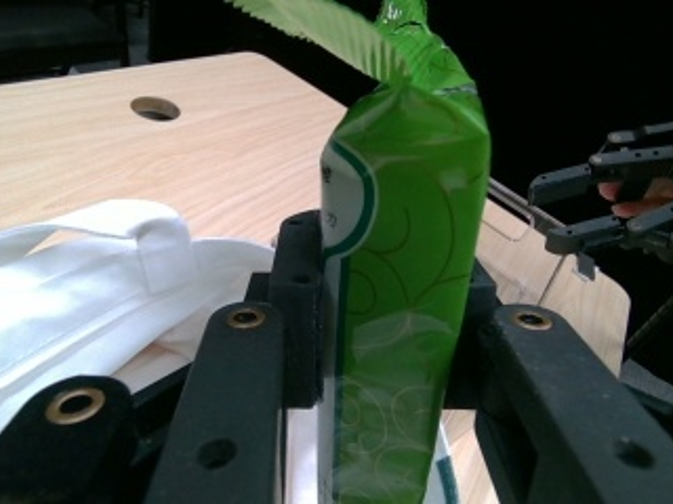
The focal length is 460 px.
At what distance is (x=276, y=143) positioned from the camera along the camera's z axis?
504 mm

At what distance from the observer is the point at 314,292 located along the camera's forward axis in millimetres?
81

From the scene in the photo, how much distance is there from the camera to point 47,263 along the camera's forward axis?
0.201m

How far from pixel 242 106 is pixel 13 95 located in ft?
0.742

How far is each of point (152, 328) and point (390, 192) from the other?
7.42 inches

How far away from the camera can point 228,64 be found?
0.609m

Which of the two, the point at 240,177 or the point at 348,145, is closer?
the point at 348,145

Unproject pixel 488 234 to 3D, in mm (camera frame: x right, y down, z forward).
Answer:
(170, -20, 511)

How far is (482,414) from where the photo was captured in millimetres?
81

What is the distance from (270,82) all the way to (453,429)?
1.606 ft

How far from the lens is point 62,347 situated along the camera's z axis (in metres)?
0.196

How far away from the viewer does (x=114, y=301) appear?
0.693ft

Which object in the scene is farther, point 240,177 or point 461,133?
point 240,177

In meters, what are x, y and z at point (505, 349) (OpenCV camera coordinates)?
(0.026, 0.015, 0.071)

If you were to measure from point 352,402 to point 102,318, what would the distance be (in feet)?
0.541

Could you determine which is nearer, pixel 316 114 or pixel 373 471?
pixel 373 471

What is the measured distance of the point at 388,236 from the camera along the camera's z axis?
71 millimetres

